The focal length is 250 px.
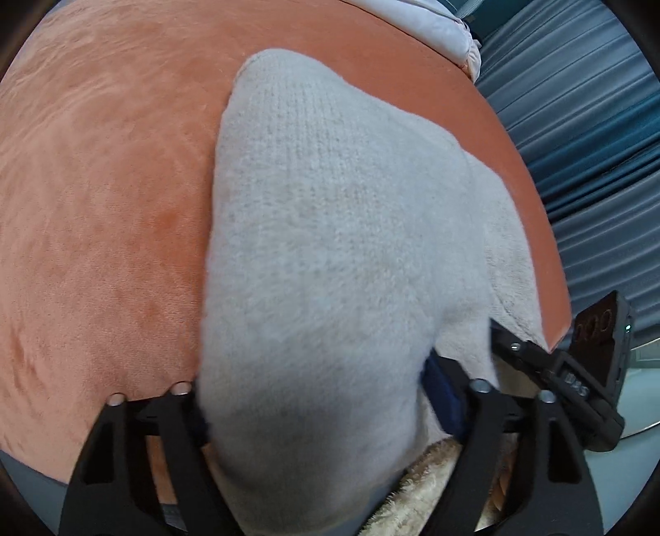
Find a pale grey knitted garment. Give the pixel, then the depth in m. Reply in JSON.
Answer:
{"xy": [330, 231], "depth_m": 0.078}

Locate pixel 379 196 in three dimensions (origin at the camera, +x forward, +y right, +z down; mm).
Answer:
(90, 18, -27)

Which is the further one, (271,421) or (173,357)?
(173,357)

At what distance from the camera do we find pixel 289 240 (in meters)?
0.075

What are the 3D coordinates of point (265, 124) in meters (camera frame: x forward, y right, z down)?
(0.086, -0.025, -0.057)

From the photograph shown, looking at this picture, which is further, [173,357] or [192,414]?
[173,357]

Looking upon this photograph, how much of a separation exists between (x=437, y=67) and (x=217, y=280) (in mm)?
888

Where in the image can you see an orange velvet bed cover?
(103, 206)

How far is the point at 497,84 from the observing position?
3.777ft

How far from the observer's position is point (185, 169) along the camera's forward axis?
129mm

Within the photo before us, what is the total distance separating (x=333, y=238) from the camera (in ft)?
0.256

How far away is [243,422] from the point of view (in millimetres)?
67

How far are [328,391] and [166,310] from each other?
89 mm

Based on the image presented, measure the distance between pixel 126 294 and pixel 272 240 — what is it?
0.090 meters

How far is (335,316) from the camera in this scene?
73 mm

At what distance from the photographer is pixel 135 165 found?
0.368 feet

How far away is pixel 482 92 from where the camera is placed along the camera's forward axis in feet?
4.281

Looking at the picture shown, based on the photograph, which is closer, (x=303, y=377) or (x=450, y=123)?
(x=303, y=377)

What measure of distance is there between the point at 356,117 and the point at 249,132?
1.88 inches

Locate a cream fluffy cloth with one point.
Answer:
[433, 487]
